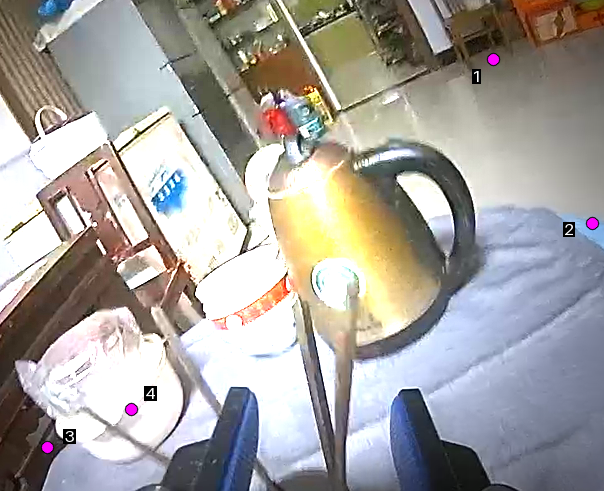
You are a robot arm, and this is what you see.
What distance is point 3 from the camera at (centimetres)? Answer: approximately 70.7 cm
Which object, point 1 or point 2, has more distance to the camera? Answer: point 1
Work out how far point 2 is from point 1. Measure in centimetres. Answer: approximately 380.7 cm
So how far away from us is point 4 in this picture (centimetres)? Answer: approximately 54.3 cm
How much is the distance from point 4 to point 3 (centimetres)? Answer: approximately 30.4 cm
